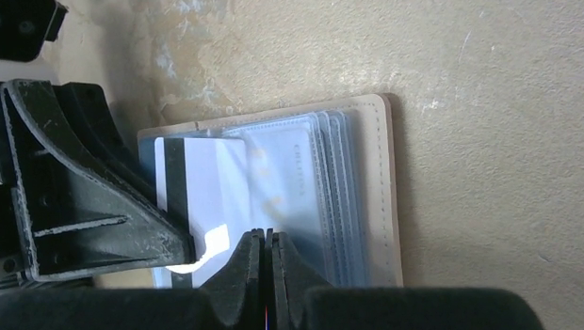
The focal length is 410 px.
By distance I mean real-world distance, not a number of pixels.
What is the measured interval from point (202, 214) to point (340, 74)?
3.40 inches

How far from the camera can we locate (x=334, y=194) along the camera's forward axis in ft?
0.46

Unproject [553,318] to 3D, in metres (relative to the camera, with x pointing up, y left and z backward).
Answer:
(-0.042, -0.071, -0.115)

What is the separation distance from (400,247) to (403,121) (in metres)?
0.04

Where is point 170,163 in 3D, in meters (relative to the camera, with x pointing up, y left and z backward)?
(0.001, 0.056, -0.187)

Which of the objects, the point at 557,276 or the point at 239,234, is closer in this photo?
the point at 557,276

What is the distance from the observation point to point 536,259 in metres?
0.12

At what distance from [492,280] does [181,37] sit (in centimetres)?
17.2

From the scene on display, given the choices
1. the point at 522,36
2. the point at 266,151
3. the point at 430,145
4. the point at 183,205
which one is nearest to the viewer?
the point at 522,36

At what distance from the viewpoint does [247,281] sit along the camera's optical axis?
96mm

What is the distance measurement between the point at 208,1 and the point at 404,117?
0.362ft

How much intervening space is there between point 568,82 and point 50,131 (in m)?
0.21

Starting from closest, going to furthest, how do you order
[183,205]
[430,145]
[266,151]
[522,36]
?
[522,36] < [430,145] < [266,151] < [183,205]

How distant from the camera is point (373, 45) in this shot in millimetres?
137

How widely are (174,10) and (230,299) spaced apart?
0.17 m

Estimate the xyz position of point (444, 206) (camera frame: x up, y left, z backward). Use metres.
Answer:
(-0.013, -0.047, -0.130)

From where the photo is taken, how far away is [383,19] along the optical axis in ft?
0.44

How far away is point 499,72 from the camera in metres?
0.11

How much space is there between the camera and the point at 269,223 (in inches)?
6.17

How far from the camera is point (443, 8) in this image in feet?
0.40

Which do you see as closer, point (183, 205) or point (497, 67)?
point (497, 67)

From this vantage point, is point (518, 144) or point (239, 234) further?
point (239, 234)

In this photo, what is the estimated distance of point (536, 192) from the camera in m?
0.11
